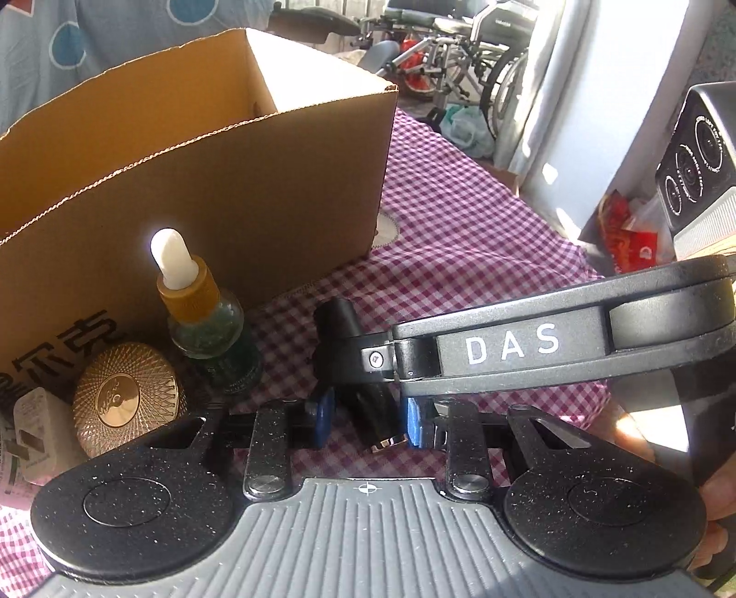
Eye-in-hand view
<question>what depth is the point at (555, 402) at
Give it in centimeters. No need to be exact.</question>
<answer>17 centimeters, roughly.</answer>
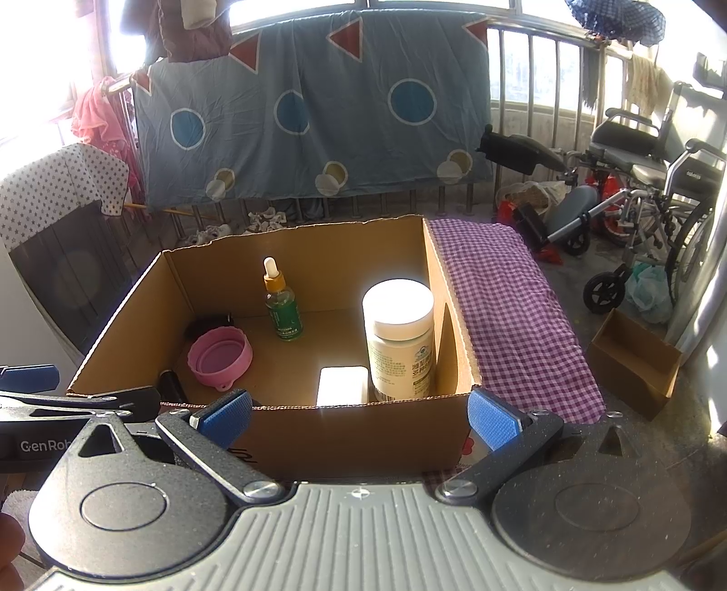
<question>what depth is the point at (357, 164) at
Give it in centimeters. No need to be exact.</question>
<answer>140 centimeters, roughly.</answer>
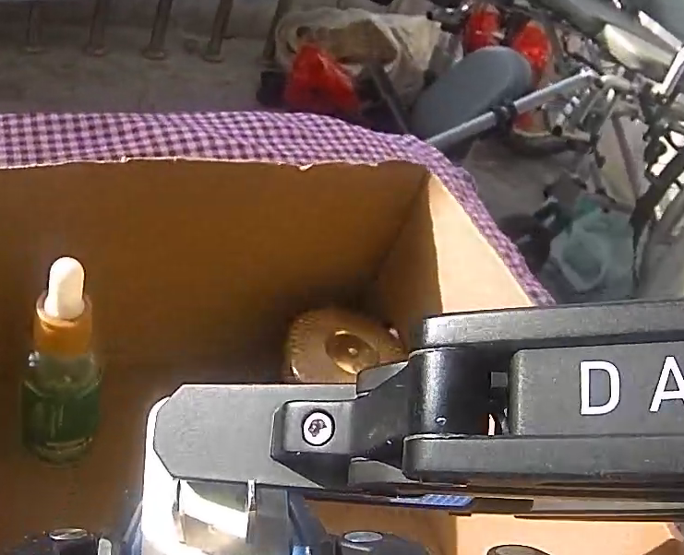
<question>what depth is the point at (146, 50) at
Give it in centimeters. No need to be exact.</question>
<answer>146 centimeters, roughly.</answer>
